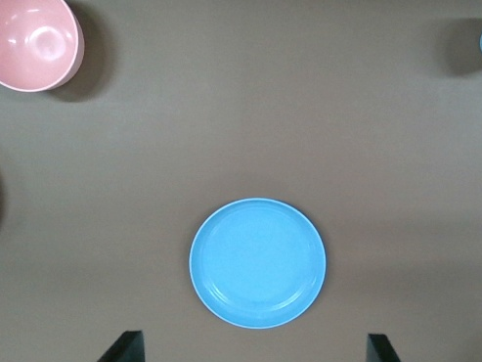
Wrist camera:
Operator: Is the blue plate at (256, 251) to the gripper's left or to its right?
Robot: Left
